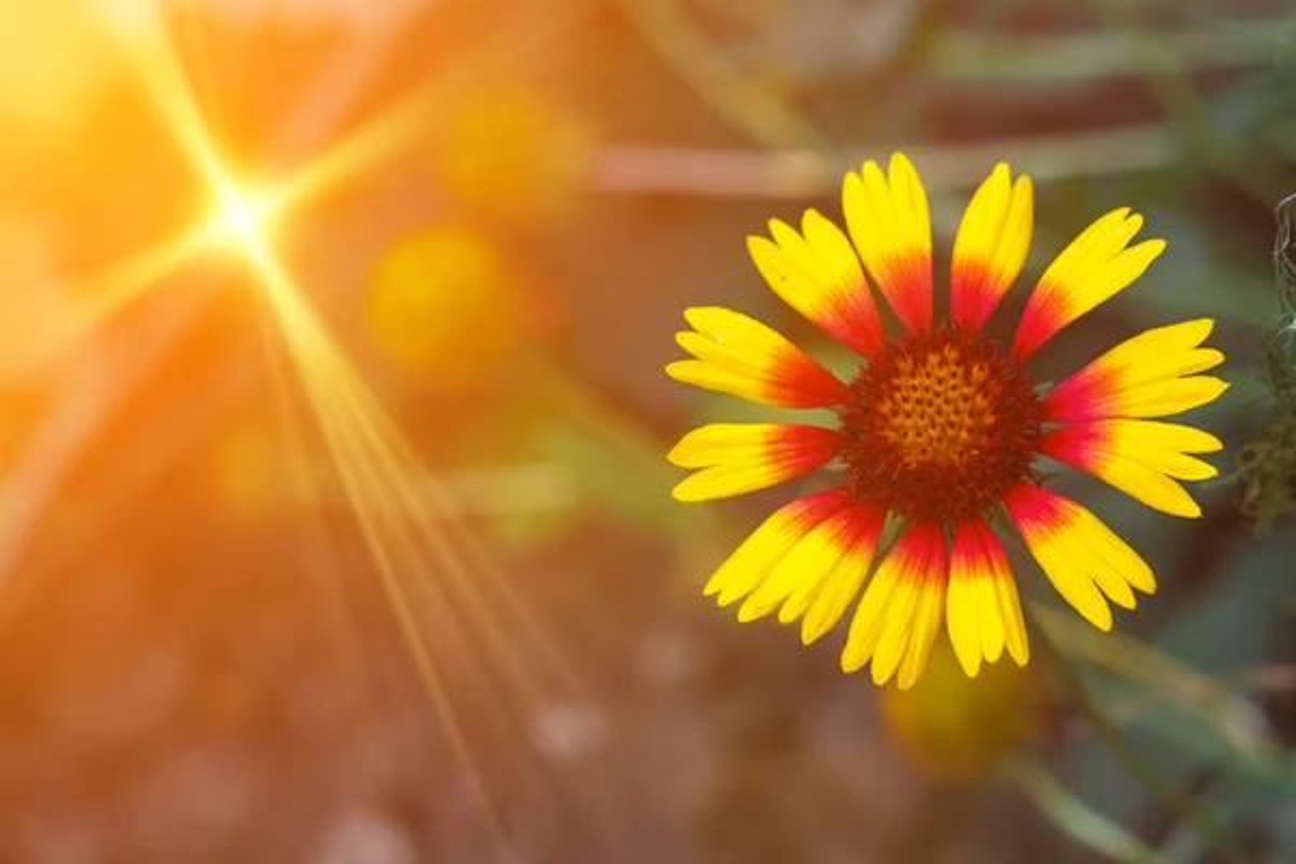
Which has the larger depth value, the spot at pixel (x=1284, y=89) or the flower disc florets? Answer: spot at pixel (x=1284, y=89)
What's the camera's distance to the yellow petal @ (x=752, y=361) in m? A rough figure will do. Answer: 0.22
Please estimate how far the flower disc florets @ (x=940, y=426) lies from the yellow petal @ (x=752, y=361). In m, please. A rough figure will do. Answer: 0.02
closer one? the spot at pixel (x=1029, y=683) / the flower @ (x=938, y=426) Answer: flower @ (x=938, y=426)
What is the depth value of the spot at pixel (x=1119, y=569) in m? A rough figure will do. Answer: 0.21
Work out how far the spot at pixel (x=627, y=703) is from the camera's viewpoint. In m, please. A rough figure will do. Answer: 0.34
